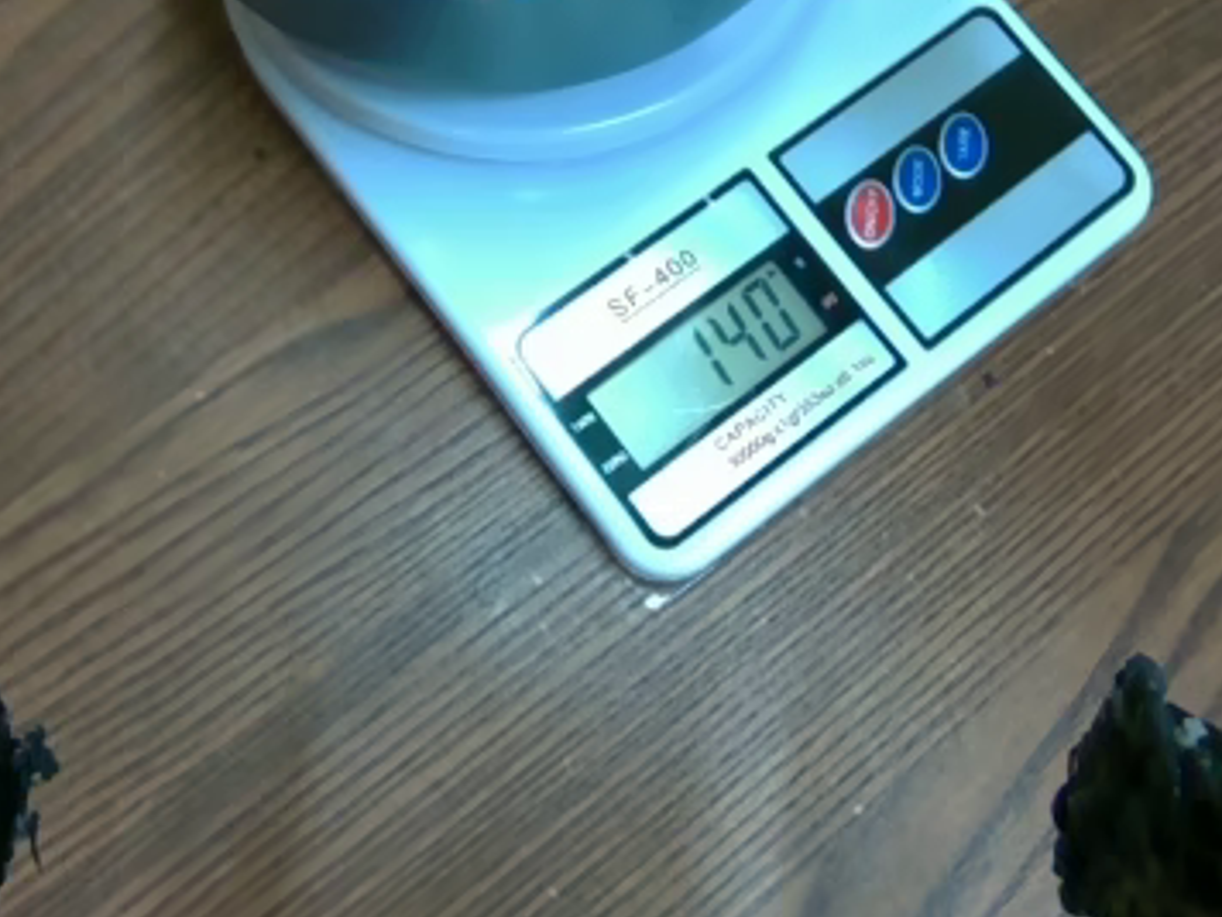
The vertical direction in the picture that takes the blue bowl at (537, 32) to the scale at (804, 204) is down.
To reach the blue bowl at (537, 32), the scale at (804, 204) would have to move horizontally in the image, toward the left.
Sliding the display over to the blue bowl at (537, 32) would move it in the image in this vertical direction: up.
In this photo, the way the display must go, left or right, to reach the blue bowl at (537, 32) is left.
